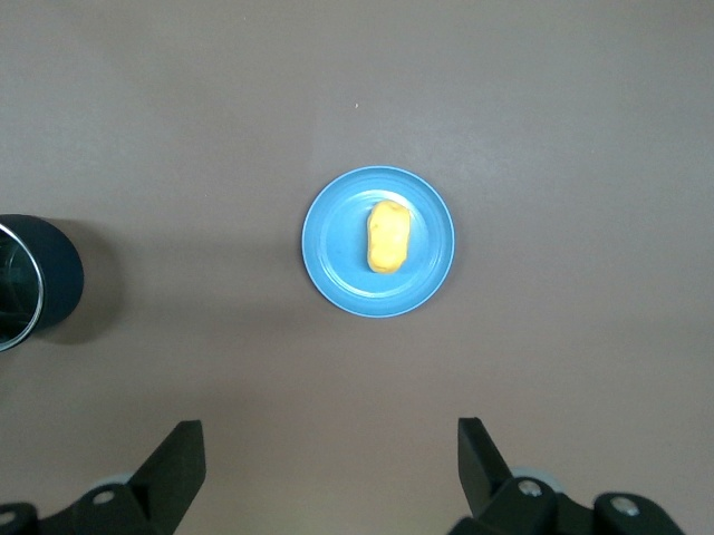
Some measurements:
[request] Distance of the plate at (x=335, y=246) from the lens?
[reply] I'd say 578 millimetres.
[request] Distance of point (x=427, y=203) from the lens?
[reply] I'd say 566 millimetres.
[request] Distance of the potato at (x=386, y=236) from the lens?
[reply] I'd say 537 millimetres.
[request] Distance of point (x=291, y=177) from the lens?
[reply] I'd say 569 millimetres.
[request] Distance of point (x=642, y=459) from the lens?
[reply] I'd say 629 millimetres.
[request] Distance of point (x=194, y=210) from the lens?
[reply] I'd say 575 millimetres.
